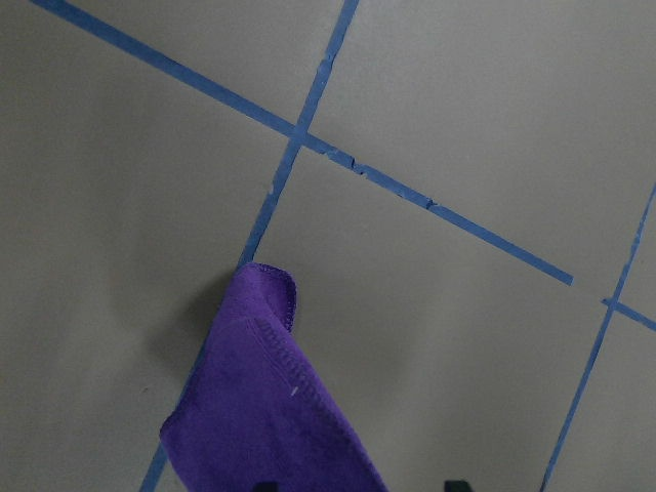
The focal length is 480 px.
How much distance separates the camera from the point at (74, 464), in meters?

roughly 0.312 meters

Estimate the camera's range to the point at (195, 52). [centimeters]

roughly 31.2 centimeters

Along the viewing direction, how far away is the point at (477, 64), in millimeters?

roughly 405 millimeters

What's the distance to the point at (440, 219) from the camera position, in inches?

roughly 16.1 inches

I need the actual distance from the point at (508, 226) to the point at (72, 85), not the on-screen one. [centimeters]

roughly 36.5 centimeters

